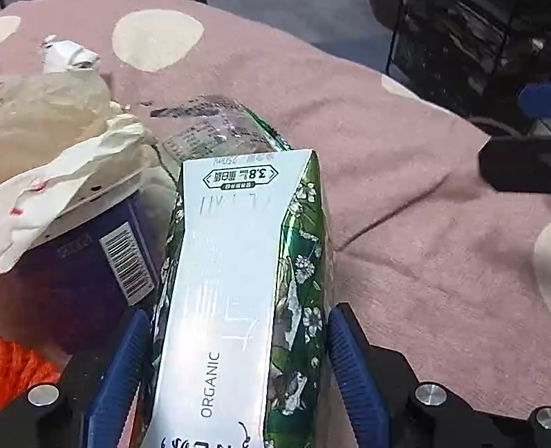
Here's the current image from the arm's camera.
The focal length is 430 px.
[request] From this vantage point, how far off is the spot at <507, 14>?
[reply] The camera is 88.5 cm from the spot at <507, 14>.
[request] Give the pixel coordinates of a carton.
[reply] <239, 331>
